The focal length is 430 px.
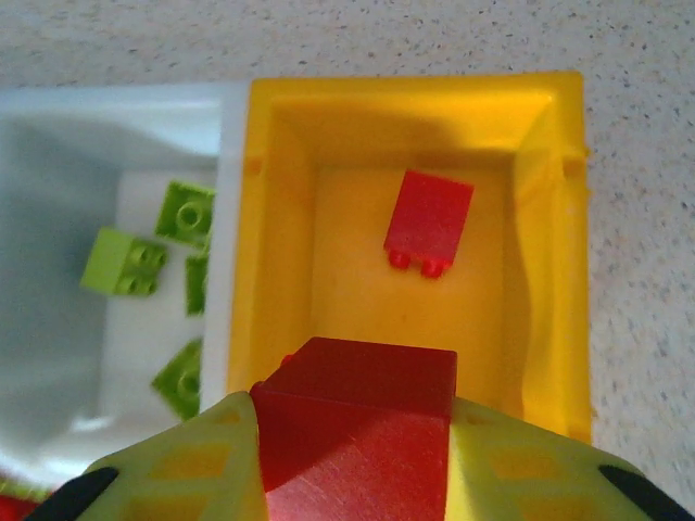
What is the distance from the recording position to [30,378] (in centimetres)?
19.9

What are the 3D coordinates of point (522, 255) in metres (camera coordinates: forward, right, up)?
(0.179, 0.073, 0.004)

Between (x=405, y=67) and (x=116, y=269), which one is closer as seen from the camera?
(x=116, y=269)

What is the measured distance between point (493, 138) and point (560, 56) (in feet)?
0.280

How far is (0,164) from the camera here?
0.610ft

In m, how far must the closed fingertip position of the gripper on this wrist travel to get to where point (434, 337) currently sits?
0.129

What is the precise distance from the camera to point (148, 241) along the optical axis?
0.227 meters

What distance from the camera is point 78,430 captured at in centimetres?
21.4

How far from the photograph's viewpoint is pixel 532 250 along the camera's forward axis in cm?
16.5

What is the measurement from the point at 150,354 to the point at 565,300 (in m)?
0.212

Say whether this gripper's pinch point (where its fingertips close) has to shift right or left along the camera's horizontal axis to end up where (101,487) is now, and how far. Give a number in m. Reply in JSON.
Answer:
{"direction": "left", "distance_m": 0.036}

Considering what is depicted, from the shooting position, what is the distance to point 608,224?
0.211m

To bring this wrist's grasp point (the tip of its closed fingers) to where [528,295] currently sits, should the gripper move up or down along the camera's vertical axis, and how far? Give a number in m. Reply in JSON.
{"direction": "up", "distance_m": 0.022}

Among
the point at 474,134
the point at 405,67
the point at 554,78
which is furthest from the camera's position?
the point at 405,67

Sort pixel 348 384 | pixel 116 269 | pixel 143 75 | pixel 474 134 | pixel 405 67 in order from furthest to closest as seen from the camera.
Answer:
pixel 143 75
pixel 405 67
pixel 116 269
pixel 474 134
pixel 348 384

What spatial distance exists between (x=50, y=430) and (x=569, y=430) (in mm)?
230

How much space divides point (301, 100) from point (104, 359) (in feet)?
0.620

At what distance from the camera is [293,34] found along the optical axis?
24.6cm

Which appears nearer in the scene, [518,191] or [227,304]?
[227,304]

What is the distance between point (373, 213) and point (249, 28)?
0.137 meters

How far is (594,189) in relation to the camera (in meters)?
0.214

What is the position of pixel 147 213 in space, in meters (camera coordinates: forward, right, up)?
(0.248, -0.118, 0.030)

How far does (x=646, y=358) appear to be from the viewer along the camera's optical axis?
0.664ft

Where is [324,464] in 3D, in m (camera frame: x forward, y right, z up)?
(0.081, -0.005, -0.038)

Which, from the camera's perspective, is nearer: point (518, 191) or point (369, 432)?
point (369, 432)

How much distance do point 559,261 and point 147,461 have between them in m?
0.130

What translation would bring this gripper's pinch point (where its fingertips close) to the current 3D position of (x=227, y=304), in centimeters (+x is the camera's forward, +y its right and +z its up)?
(6.0, -4.5, 2.0)
